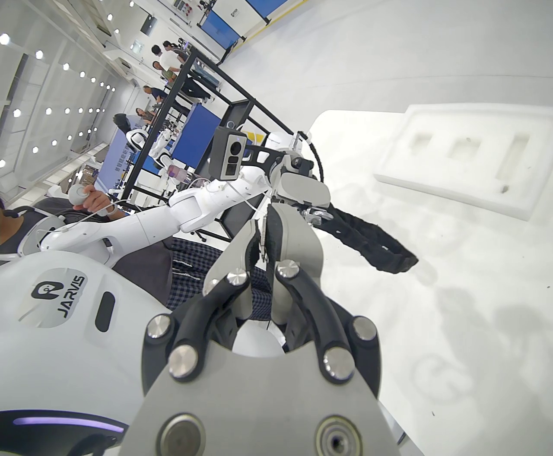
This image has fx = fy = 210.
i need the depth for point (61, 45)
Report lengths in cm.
383.0
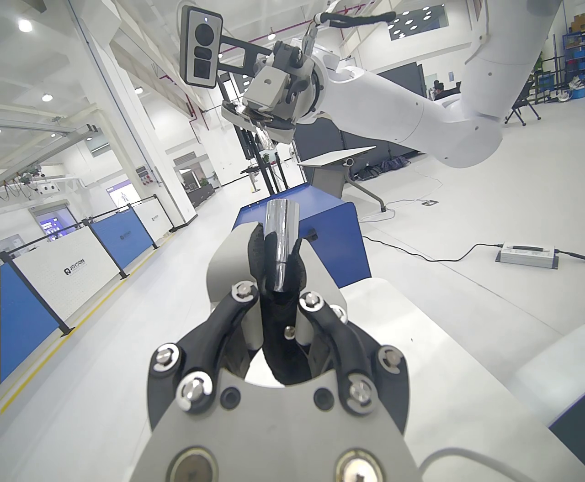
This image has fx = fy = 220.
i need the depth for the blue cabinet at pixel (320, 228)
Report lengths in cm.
64.1
